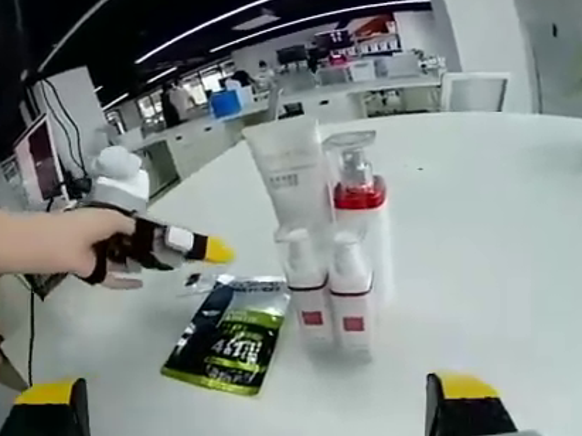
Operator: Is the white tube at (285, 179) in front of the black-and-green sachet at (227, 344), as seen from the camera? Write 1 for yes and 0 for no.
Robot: 1
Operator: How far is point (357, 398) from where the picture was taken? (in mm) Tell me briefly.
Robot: In camera coordinates, point (357, 398) has a depth of 196 mm.
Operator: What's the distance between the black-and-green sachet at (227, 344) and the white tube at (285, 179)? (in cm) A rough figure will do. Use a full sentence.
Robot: The distance of the black-and-green sachet at (227, 344) from the white tube at (285, 179) is about 17 cm.
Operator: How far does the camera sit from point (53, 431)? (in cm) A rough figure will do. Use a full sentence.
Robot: From where the picture was taken, point (53, 431) is about 5 cm away.
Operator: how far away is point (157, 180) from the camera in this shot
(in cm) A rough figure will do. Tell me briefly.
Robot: The distance between the lens and point (157, 180) is 368 cm.
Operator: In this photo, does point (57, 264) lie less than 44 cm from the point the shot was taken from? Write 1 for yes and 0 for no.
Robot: 1
